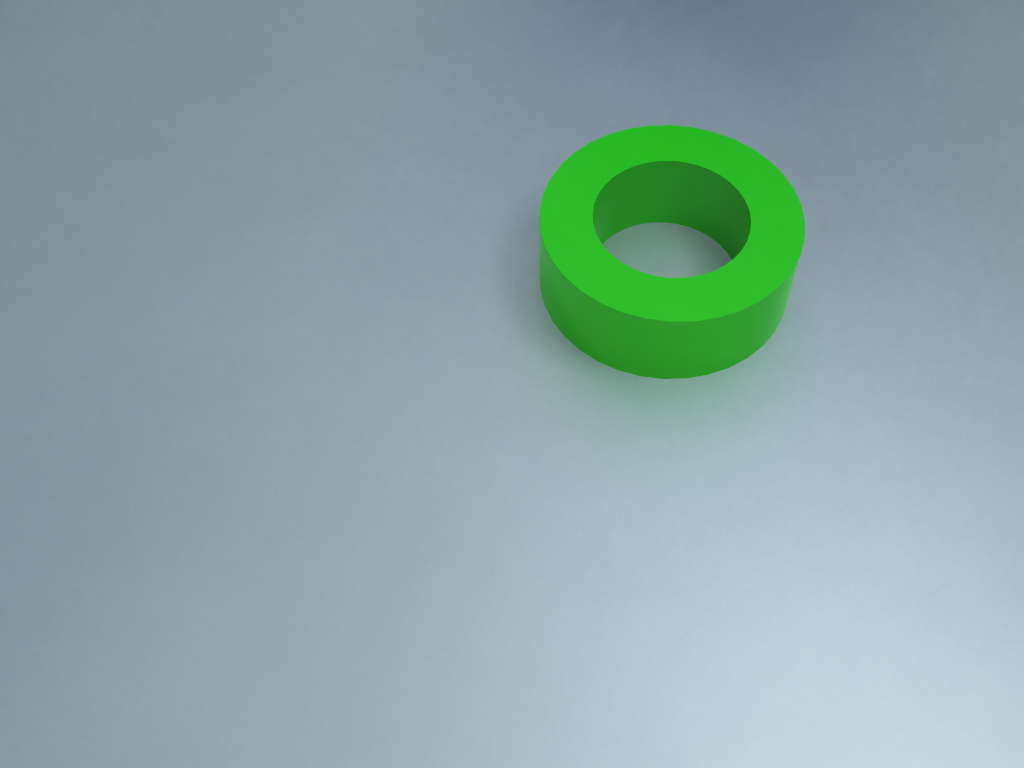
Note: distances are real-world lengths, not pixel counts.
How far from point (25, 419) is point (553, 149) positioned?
5.15 inches

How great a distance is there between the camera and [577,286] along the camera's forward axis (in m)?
0.227

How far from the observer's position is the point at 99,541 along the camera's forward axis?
218 millimetres

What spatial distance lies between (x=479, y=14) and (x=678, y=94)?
0.192 ft

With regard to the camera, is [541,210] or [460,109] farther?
[460,109]

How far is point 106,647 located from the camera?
206 mm

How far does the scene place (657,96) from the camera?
0.285 metres

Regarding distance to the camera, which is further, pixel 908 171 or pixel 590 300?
pixel 908 171

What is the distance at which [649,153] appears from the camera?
0.247 meters

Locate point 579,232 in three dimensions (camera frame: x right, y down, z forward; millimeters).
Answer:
(14, -30, 235)

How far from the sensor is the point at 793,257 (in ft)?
0.754

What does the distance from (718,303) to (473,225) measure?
6.5 cm

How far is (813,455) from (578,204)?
6.9 cm

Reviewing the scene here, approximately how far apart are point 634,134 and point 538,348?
5.1cm

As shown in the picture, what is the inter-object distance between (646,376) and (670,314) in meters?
0.019

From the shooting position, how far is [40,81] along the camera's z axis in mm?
292

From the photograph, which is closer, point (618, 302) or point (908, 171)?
point (618, 302)

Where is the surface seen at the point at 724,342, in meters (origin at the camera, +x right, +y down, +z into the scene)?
(0.042, -0.008, 0.230)

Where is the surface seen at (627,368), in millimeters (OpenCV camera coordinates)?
(23, -3, 237)

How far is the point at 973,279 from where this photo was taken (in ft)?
0.821

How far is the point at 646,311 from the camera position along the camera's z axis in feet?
0.731
